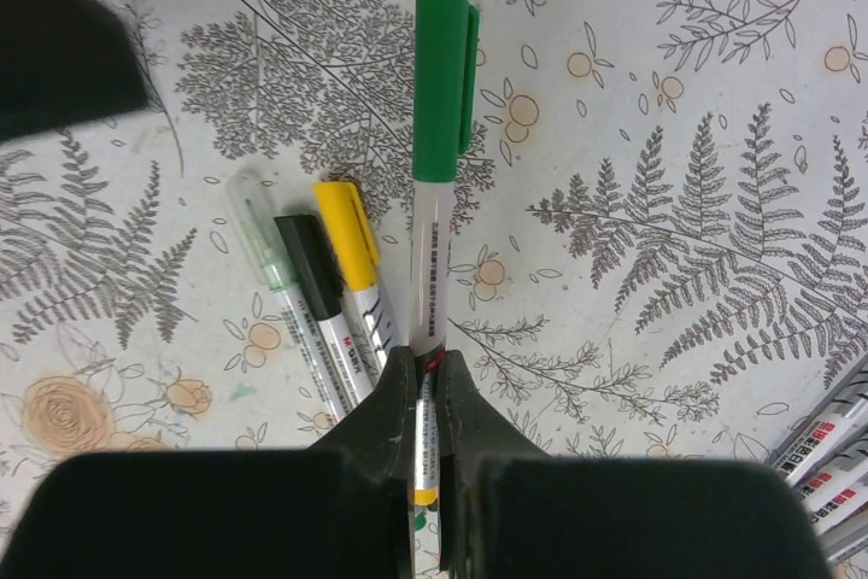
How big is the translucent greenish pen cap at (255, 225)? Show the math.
Real span ≈ 4.4 cm
Edge pixels: (238, 173), (277, 289)
Span in the image = √((277 − 238)² + (289 − 173)²) = 122 px
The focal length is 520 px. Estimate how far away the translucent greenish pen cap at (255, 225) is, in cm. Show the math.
Distance from the camera = focal length × real span ÷ span in the image = 520 × 4.4 ÷ 122 = 18.8 cm
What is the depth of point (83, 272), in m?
0.207
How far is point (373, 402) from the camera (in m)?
0.100
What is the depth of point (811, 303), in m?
0.200
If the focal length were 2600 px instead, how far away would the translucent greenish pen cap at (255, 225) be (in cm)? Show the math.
Distance from the camera = focal length × real span ÷ span in the image = 2600 × 4.4 ÷ 122 = 93.8 cm
